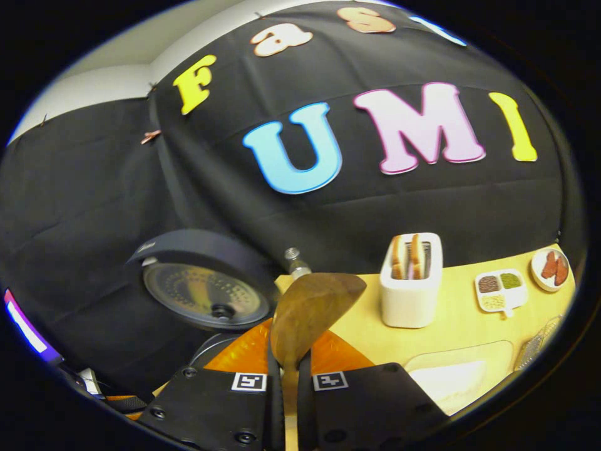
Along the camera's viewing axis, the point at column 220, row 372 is 6.2 centimeters out.
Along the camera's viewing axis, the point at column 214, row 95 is 62.5 centimeters out.
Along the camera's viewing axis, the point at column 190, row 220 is 97.3 centimeters out.
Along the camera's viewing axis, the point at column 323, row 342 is 9.9 centimeters out.
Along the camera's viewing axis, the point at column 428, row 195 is 52.9 centimeters out.
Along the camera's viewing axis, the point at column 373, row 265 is 69.4 centimeters out.
